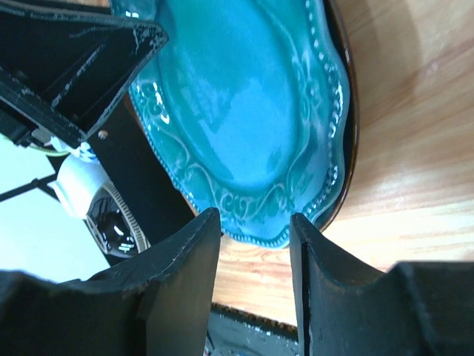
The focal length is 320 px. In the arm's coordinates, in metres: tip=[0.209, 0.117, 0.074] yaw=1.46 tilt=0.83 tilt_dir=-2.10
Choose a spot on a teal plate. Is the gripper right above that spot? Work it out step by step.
Teal plate: pixel (240, 93)
Where the gripper would land: (294, 188)
Gap right in the image: about -0.054 m
Gap up in the image: about 0.036 m
Image right, in the arm's axes = (cos(yaw), sin(yaw)) = (cos(1.46), sin(1.46)) = (0.111, 0.994)
Image up, in the arm's axes = (-sin(yaw), cos(yaw)) = (-0.994, 0.111)
Move = gap right * image right + gap up * image up = -0.054 * (0.111, 0.994) + 0.036 * (-0.994, 0.111) = (-0.042, -0.050) m
New position = tip + move = (0.209, 0.117) + (-0.042, -0.050) = (0.167, 0.067) m
Distance to move = sqrt((-0.042)^2 + (-0.050)^2) = 0.065 m
Lined up (within 0.02 m)? 0.065 >= 0.02, so no
